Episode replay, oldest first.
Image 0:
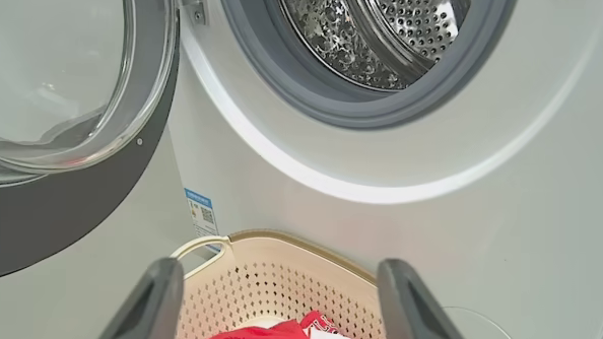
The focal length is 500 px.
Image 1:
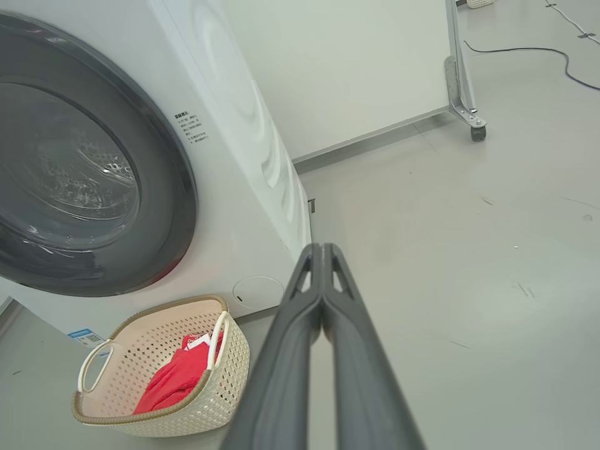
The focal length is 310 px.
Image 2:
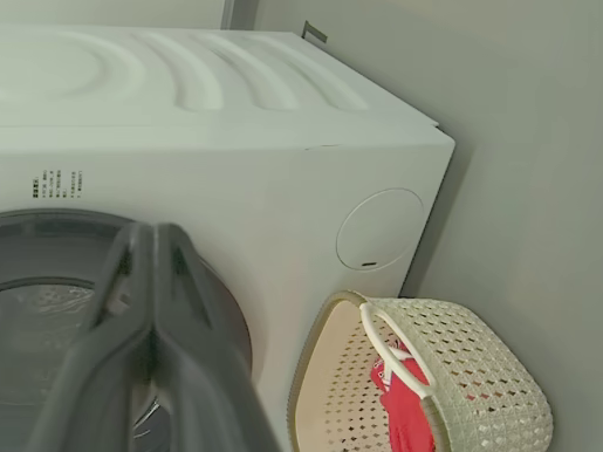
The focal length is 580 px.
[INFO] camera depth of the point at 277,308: 63.8 cm
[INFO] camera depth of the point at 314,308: 65.9 cm
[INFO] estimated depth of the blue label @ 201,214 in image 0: 77.0 cm
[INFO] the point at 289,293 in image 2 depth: 63.5 cm
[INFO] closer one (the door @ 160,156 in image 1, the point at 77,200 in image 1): The door @ 160,156 in image 1
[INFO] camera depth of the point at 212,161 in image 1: 48.4 cm
